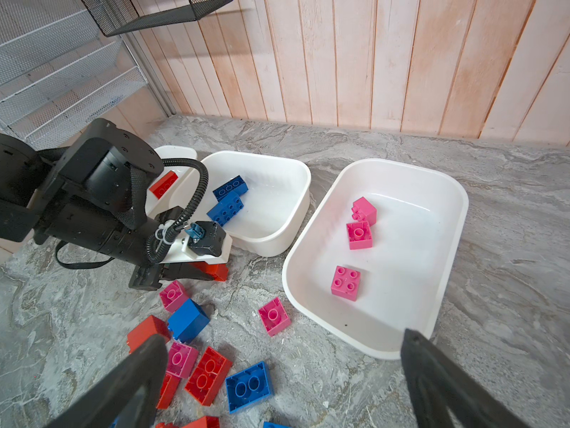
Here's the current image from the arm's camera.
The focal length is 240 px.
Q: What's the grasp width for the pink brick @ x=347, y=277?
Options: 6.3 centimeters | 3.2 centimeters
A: 3.2 centimeters
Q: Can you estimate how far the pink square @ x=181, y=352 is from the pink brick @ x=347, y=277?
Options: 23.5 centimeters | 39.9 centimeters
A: 23.5 centimeters
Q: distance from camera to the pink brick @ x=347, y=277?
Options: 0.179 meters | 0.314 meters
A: 0.314 meters
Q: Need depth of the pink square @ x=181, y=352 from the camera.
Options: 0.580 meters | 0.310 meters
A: 0.310 meters
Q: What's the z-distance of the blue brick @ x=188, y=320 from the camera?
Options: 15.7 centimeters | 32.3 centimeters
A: 32.3 centimeters
